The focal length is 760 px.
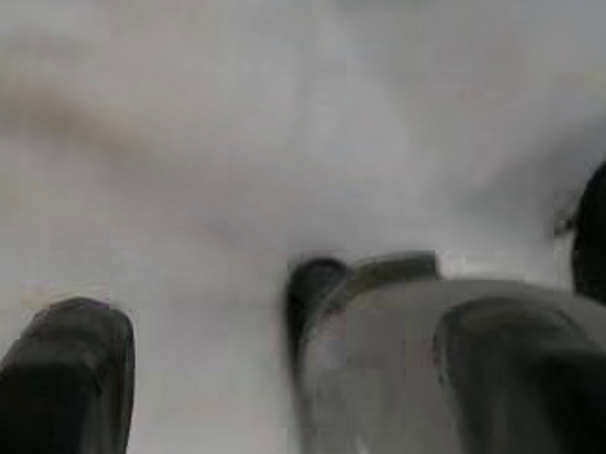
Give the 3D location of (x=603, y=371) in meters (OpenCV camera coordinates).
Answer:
(0.030, 0.015, 0.078)

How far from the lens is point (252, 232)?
625 millimetres

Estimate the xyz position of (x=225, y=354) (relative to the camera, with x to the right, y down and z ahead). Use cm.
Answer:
(-6.6, 10.9, 63.1)

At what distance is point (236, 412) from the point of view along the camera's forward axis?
0.636 meters

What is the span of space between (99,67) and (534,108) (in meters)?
0.354

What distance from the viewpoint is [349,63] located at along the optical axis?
620mm

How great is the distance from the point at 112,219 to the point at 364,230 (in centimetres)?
20.8

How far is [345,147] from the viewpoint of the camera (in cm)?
62.6

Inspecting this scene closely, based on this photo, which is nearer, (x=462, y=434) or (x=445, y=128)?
(x=462, y=434)

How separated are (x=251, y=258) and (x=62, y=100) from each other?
200 mm

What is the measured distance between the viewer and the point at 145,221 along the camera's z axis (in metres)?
0.615

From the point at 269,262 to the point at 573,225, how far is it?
0.257 metres

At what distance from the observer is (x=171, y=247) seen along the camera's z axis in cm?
61.9

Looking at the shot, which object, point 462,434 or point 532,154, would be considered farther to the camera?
point 532,154

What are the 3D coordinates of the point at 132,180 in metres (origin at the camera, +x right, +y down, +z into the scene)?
(-0.140, -0.037, 0.611)

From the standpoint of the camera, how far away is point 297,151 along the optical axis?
62.2 centimetres

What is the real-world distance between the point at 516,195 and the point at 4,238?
0.425 metres

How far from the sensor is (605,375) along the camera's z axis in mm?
77

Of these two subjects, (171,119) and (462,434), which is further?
(171,119)

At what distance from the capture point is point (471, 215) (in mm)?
643

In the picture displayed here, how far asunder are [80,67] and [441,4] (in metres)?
0.293
